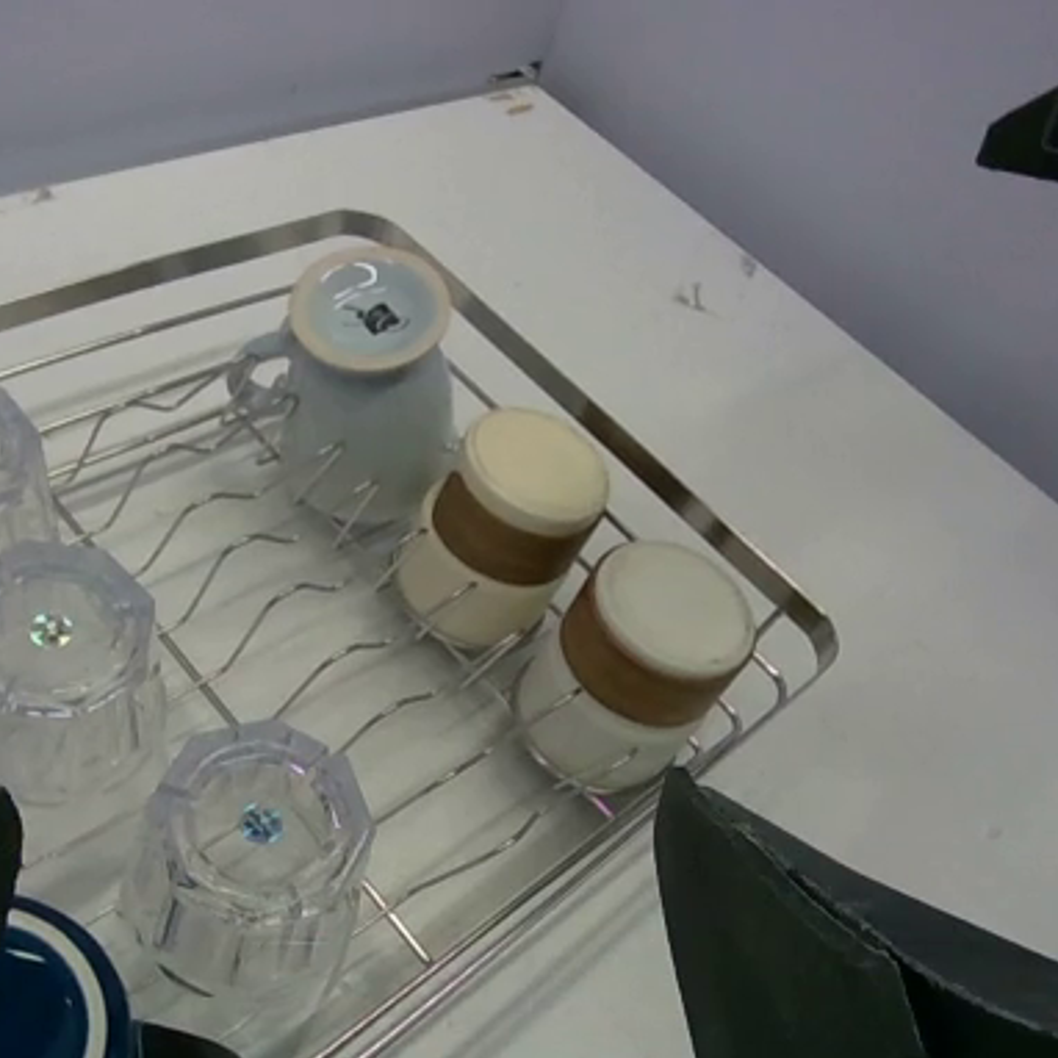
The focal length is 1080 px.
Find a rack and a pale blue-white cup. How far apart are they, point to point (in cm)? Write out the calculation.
Rack: pixel (281, 616), depth ≈ 50.1 cm
Pale blue-white cup: pixel (366, 436), depth ≈ 45.7 cm
Gap in the image plane ≈ 8.4 cm
Depth gap = 50.1 - 45.7 = 4.4 cm
Straight-line distance = √(gap in the image plane² + depth gap²) = √(8.4² + 4.4²) = 9.5 cm
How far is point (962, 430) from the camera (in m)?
0.742
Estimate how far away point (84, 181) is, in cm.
65.9
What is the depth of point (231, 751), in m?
0.326
